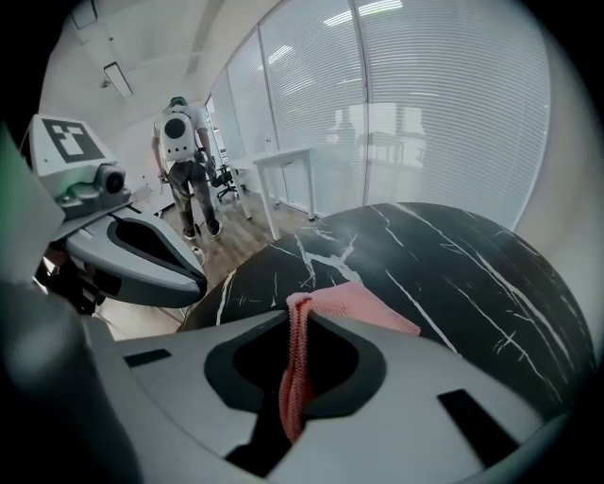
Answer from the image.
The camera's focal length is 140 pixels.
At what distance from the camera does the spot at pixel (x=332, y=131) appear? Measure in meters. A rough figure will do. It's roughly 0.97 meters from the lens.
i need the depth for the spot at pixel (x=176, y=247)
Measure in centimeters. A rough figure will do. About 10 centimeters from the camera.
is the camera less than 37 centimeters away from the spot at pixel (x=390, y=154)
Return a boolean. False
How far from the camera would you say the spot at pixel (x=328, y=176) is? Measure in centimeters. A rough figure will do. Its depth is about 124 centimeters.
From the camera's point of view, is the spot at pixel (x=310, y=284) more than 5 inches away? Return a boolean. True
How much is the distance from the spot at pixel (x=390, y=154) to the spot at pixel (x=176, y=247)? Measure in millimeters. Straight line: 1118 millimeters.
